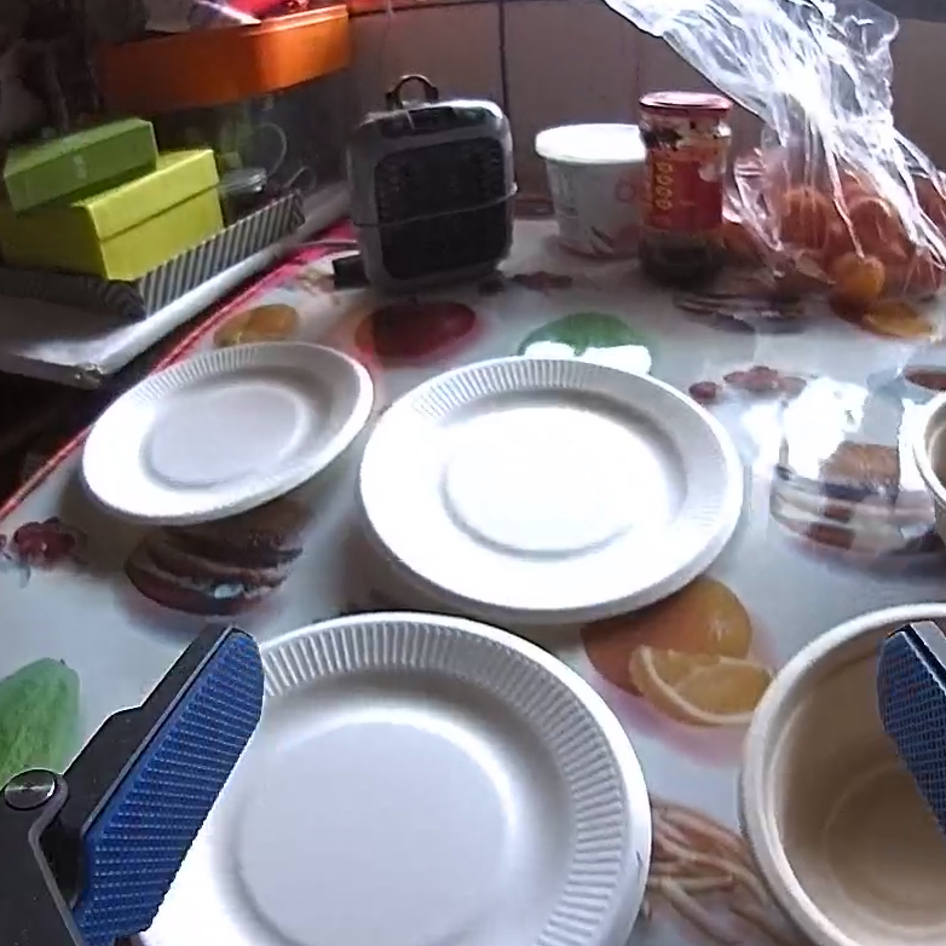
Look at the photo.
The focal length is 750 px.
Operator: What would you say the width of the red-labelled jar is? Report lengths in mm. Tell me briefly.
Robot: The breadth of the red-labelled jar is about 54 millimetres.
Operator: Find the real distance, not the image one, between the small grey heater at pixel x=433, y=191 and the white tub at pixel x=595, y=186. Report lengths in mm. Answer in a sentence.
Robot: Between the small grey heater and the white tub, the distance is 126 millimetres.
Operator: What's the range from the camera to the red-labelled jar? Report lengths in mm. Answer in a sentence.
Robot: The distance between the lens and the red-labelled jar is 496 millimetres.
